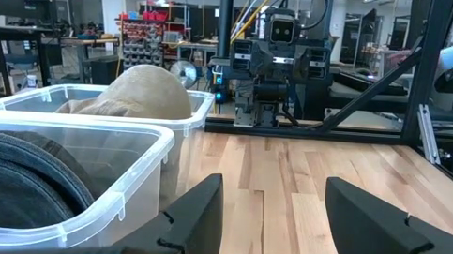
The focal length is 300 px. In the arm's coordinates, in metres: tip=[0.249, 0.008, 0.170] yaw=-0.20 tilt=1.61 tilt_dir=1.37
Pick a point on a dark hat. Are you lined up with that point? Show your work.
Dark hat: at (5, 175)
Spot straight below the gripper: below the image
Offset right in the image ≈ -0.188 m
Offset up in the image ≈ 0.101 m
Image right, in the arm's axes = (cos(yaw), sin(yaw)) = (cos(-0.20), sin(-0.20)) = (0.980, -0.199)
Image up, in the arm's axes = (-sin(yaw), cos(yaw)) = (0.199, 0.980)
Move = offset right × image right + offset up × image up = -0.188 × (0.980, -0.199) + 0.101 × (0.199, 0.980) = (-0.164, 0.136) m
New position = tip + move = (0.249, 0.008) + (-0.164, 0.136) = (0.085, 0.144) m
Distance to move = √((-0.164)² + 0.136²) = 0.213 m
Lined up (within 0.02 m)? 0.213 ≥ 0.02, so no
